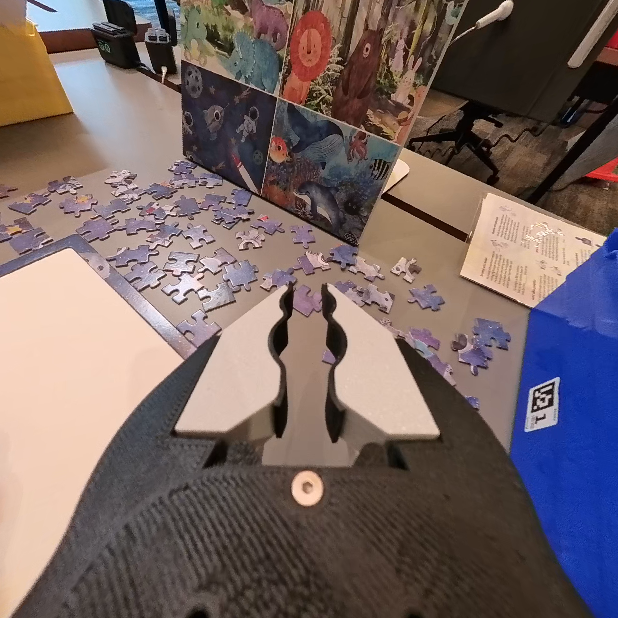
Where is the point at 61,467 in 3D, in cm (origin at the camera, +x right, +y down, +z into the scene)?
(-16.6, 10.6, 17.4)

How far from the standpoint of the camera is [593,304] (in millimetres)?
195

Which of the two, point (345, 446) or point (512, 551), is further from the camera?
point (345, 446)

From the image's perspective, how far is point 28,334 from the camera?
221mm

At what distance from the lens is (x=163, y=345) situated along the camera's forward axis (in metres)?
0.228

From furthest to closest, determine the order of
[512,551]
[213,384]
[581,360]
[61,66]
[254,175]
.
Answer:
[61,66]
[254,175]
[581,360]
[213,384]
[512,551]

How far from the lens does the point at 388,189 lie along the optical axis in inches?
15.56

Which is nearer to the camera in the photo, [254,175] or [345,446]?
[345,446]

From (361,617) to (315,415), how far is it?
0.177 m

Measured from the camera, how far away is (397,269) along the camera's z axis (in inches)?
12.10

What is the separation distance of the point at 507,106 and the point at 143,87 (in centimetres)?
63.5

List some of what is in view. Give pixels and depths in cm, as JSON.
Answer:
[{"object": "grey table", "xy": [418, 240], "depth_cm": 34.1}]

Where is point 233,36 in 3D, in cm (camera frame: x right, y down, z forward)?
(-8.3, -29.8, 28.4)

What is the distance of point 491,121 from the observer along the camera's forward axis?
63.02 inches

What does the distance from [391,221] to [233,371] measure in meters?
0.341

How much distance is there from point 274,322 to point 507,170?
2665 mm

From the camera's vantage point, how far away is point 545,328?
24.3 centimetres

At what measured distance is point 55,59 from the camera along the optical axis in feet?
1.795
